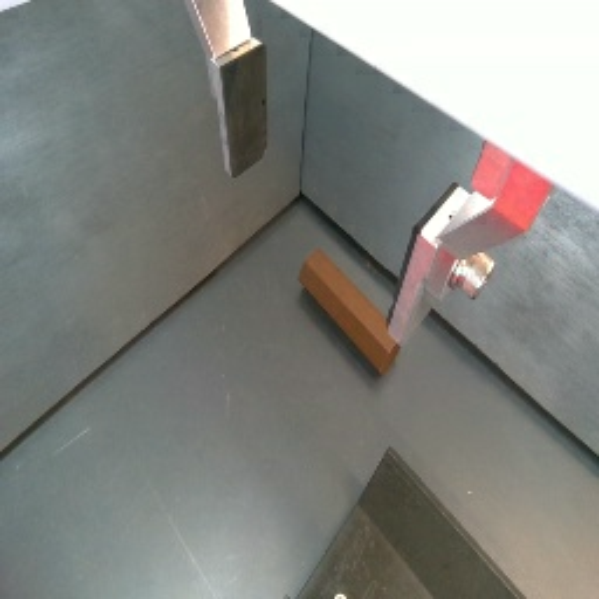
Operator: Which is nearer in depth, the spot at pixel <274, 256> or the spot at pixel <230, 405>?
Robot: spot at pixel <230, 405>
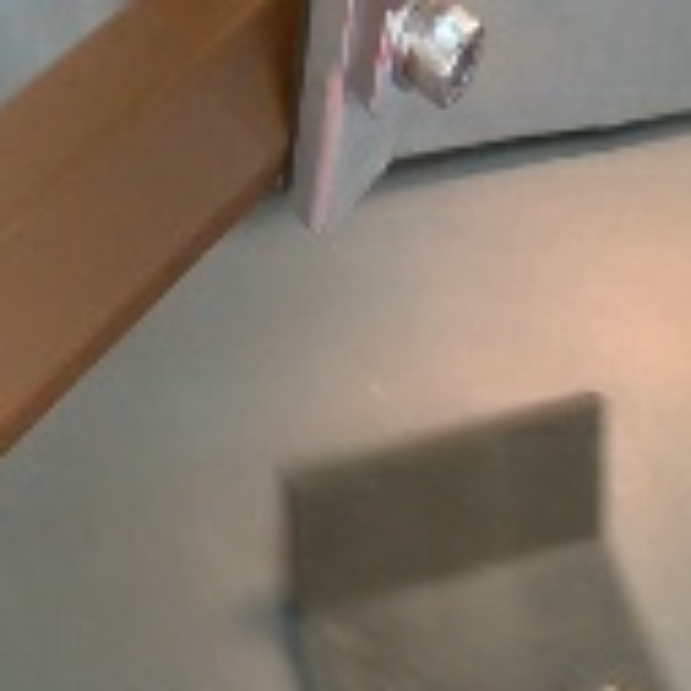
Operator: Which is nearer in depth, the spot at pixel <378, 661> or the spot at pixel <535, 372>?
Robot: spot at pixel <378, 661>
